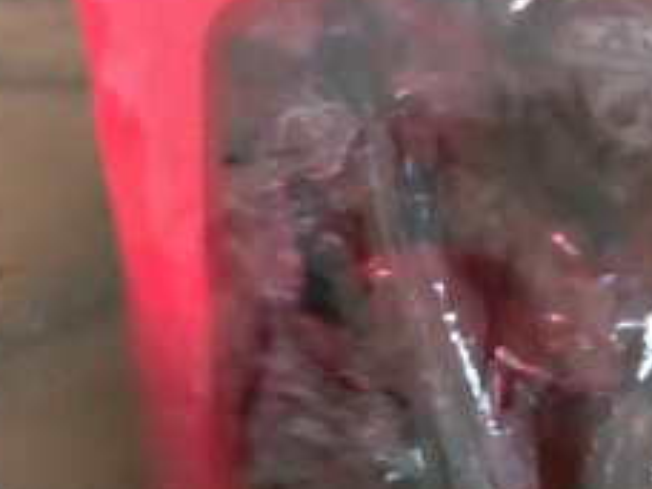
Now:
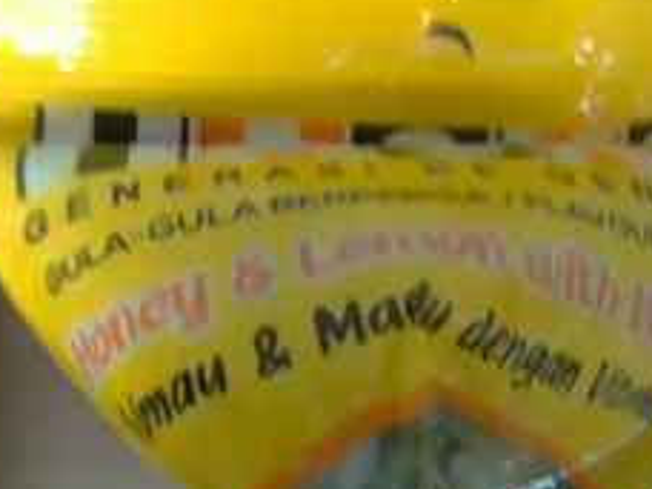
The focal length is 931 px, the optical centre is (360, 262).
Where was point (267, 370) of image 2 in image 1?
moved
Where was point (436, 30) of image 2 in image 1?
moved
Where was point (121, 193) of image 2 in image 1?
moved
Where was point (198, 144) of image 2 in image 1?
moved
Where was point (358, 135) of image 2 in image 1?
moved
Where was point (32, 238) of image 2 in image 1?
moved
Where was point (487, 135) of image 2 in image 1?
moved
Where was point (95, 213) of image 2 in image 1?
moved
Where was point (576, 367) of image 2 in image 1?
moved
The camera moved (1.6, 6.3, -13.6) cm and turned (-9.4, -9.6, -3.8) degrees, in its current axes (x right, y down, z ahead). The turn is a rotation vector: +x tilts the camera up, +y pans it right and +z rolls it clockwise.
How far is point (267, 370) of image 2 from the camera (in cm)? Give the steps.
In image 1: it moved, so can't triangulate
Depth ~ 8.5 cm
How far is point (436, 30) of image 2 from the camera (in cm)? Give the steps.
In image 1: it moved, so can't triangulate
Depth ~ 10.6 cm
